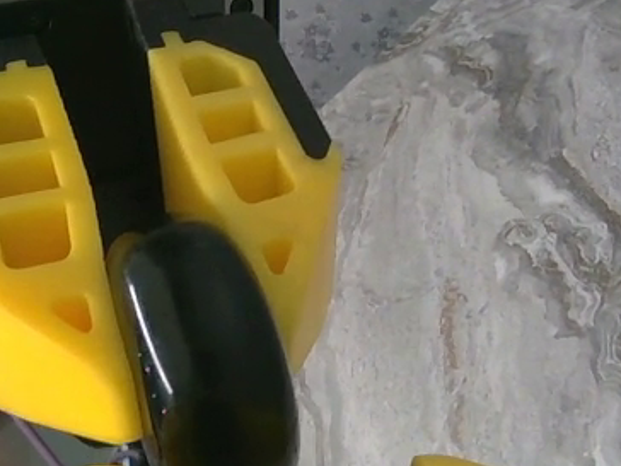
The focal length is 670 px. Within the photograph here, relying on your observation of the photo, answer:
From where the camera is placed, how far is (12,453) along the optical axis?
2.445 feet

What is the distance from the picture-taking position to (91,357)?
0.088 m

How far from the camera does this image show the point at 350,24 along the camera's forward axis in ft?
2.446

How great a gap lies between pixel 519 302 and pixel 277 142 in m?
0.363

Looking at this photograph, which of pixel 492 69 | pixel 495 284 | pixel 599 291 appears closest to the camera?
pixel 599 291

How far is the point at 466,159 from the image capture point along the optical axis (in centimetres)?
54.5

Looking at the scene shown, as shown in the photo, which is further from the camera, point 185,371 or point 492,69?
point 492,69

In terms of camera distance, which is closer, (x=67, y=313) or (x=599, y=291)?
(x=67, y=313)

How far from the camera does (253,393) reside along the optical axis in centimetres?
8.4

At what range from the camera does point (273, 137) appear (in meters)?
0.115

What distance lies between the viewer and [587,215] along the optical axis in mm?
447

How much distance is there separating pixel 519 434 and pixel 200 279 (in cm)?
35.4

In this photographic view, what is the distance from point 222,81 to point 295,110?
0.016 m

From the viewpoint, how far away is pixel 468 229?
1.655 feet

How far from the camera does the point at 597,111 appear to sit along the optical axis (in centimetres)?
48.7

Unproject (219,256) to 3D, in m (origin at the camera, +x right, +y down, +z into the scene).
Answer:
(-0.013, 0.003, 0.090)

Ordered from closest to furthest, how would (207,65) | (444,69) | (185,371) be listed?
1. (185,371)
2. (207,65)
3. (444,69)

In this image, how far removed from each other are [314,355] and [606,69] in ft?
1.007

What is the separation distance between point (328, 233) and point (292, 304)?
0.015m

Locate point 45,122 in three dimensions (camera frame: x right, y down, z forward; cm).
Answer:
(-4.4, -1.8, 10.7)

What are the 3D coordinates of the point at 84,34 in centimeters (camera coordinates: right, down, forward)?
(-4.7, -4.1, 13.4)

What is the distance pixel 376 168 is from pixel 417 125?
52 mm
